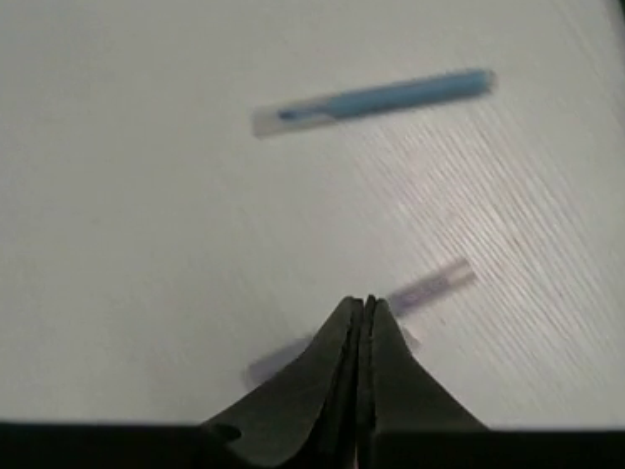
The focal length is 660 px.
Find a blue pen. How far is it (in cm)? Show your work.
Position in the image: (376, 101)
Opposite edges: (253, 123), (494, 79)
Apparent size = sqrt((494 - 253)^2 + (123 - 79)^2) = 245 px
True size: about 12.1 cm
Depth = focal length * true size / apparent size = 660 * 12.1 / 245 = 32.6 cm
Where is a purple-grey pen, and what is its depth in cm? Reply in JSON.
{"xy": [434, 282], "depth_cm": 31.3}
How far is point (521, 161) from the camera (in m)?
0.321
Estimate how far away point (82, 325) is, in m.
0.316
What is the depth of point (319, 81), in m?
0.326
